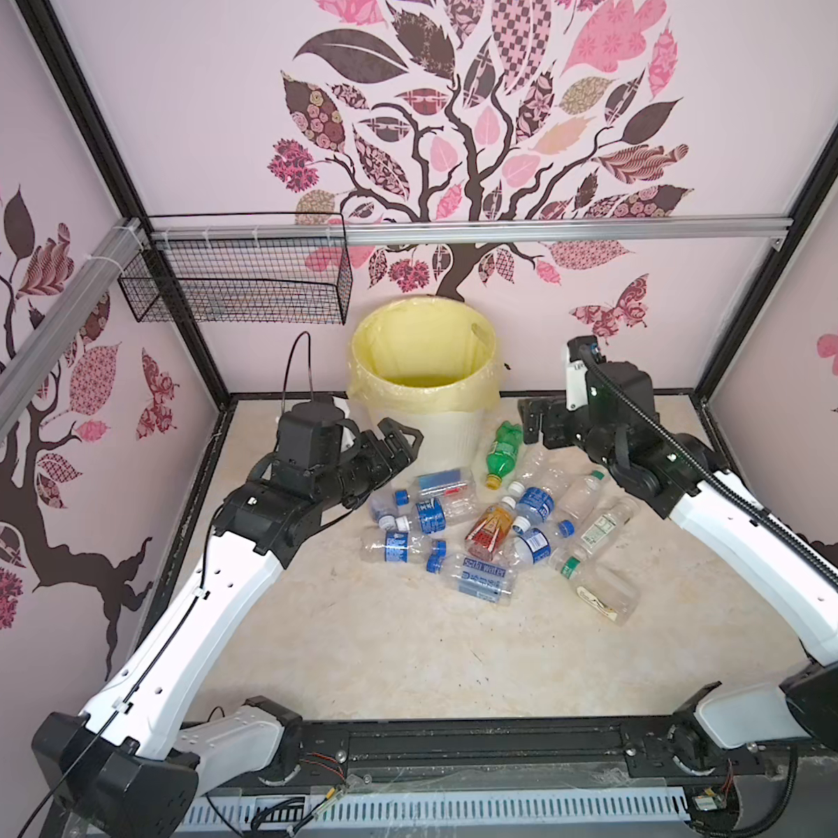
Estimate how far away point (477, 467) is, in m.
1.09
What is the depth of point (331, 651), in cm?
86.6
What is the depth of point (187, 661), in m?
0.41
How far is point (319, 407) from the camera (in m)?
0.56
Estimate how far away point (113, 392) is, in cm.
86.8
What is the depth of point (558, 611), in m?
0.90
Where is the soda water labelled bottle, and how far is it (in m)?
(483, 580), 0.874 m
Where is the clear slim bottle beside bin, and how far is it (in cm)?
(383, 506), 101.2 cm
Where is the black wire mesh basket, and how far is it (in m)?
(146, 307), 0.900 m
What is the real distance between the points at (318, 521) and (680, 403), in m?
1.00
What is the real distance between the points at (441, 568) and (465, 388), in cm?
32.8
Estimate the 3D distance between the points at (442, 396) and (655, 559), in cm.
51.2
